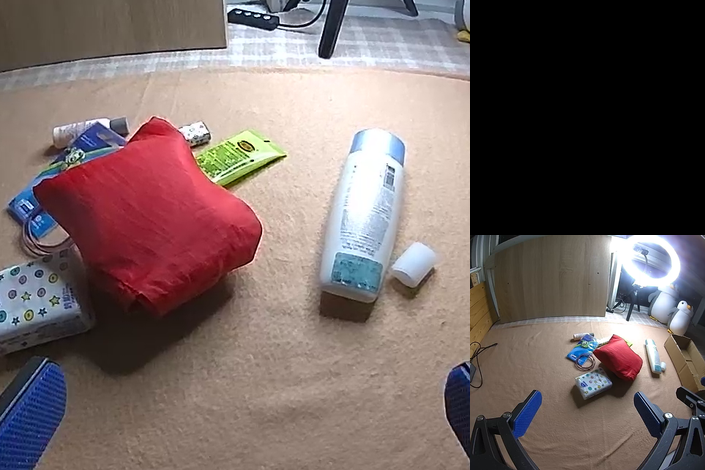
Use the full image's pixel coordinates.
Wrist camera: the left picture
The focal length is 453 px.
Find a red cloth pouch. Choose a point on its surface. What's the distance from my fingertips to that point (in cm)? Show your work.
Where the fingertips would meet: at (256, 355), depth ≈ 12.9 cm
Red cloth pouch: at (150, 217), depth ≈ 26.3 cm
Ahead = object depth − fingertip depth = 26.3 − 12.9 = 13.4 cm
Right of the fingertips ≈ -6.2 cm
Down from the fingertips ≈ -4.5 cm
Straight-line distance = √(ahead² + right² + down²) = √(13.4² + (-6.2)² + (-4.5)²) = 15.4 cm
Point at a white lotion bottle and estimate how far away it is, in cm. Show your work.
Position in the image: (364, 217)
Edge pixels: (331, 206), (397, 221)
Span in the image = √((397 − 331)² + (221 − 206)²) = 68 px
Actual span ≈ 4.7 cm
Depth = focal length × actual span ÷ span in the image = 453 × 4.7 ÷ 68 = 31.3 cm
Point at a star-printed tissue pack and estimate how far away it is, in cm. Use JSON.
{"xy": [33, 302], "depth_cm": 26.1}
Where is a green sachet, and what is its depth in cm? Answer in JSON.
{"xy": [239, 157], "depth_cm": 36.0}
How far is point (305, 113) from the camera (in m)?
0.41
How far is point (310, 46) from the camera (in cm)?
49.5
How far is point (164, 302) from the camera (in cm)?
25.2
